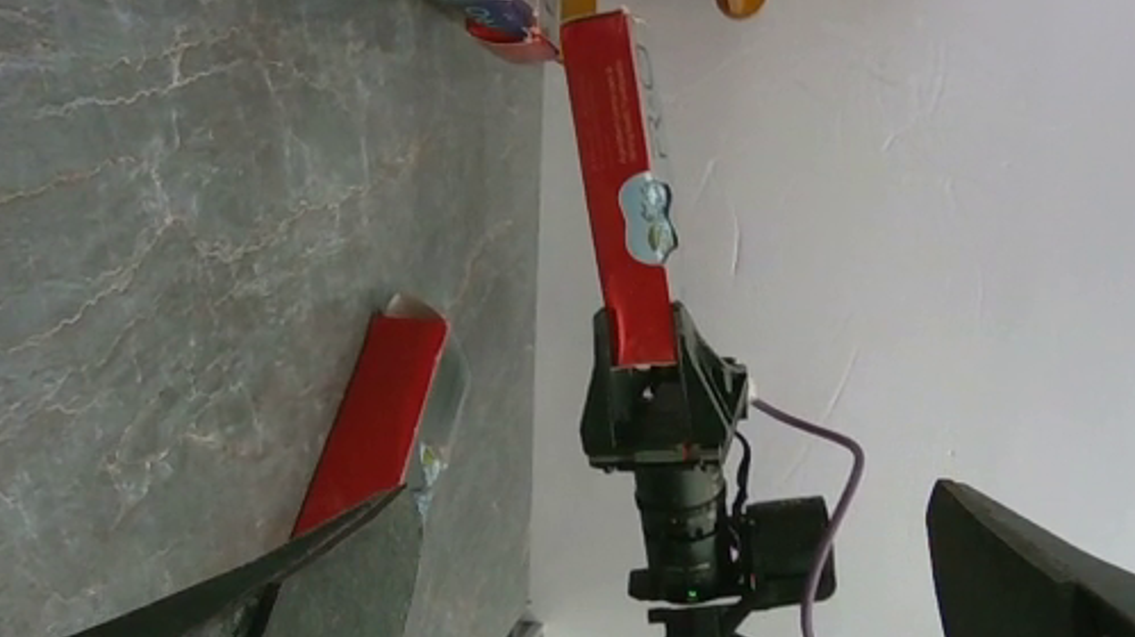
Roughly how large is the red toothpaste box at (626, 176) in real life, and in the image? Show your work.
Real span ≈ 18.7 cm
Edge pixels: (599, 14), (659, 366)
Span in pixels = √((659 - 599)² + (366 - 14)²) = 357 px
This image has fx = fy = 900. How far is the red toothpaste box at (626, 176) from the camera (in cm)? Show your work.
Distance from the camera = focal length × real span / span in pixels = 900 × 18.7 / 357 = 47.1 cm
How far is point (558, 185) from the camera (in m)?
0.751
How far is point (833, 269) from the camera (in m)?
0.767
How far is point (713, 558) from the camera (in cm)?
54.9
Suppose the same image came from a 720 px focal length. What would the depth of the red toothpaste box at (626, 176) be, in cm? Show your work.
Distance from the camera = focal length × real span / span in pixels = 720 × 18.7 / 357 = 37.7 cm
